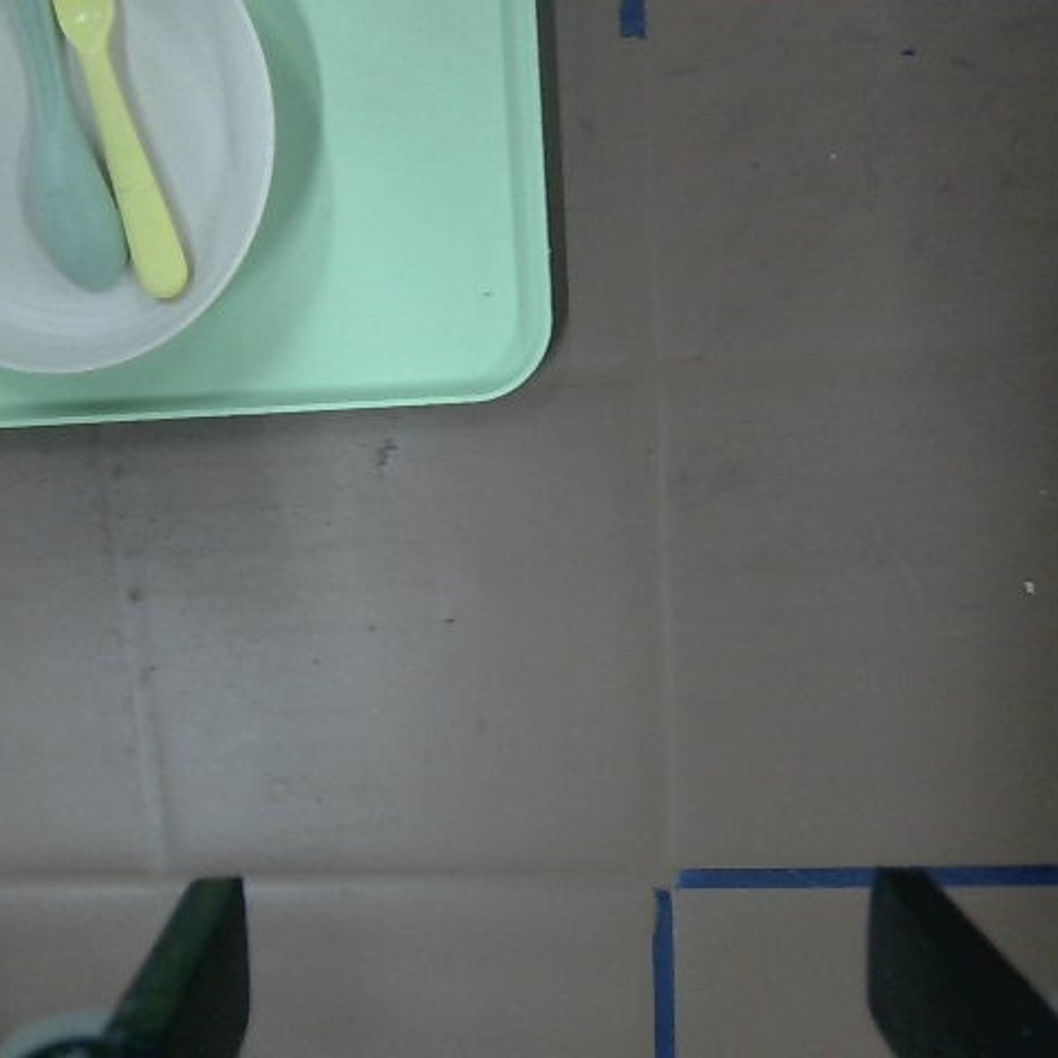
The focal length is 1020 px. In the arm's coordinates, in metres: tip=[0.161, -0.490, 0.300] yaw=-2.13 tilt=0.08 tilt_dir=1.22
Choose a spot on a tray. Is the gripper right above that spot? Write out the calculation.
Tray: at (391, 285)
Spot straight below the gripper: (564, 579)
Gap right in the image ≈ -0.073 m
Gap up in the image ≈ 0.129 m
Image right, in the arm's axes = (cos(yaw), sin(yaw)) = (cos(-2.13), sin(-2.13)) = (-0.531, -0.848)
Image up, in the arm's axes = (-sin(yaw), cos(yaw)) = (0.848, -0.531)
Move = gap right × image right + gap up × image up = -0.073 × (-0.531, -0.848) + 0.129 × (0.848, -0.531) = (0.148, -0.007) m
New position = tip + move = (0.161, -0.490) + (0.148, -0.007) = (0.309, -0.497) m
Distance to move = √(0.148² + (-0.007)²) = 0.148 m
Lined up (within 0.02 m)? 0.148 ≥ 0.02, so no
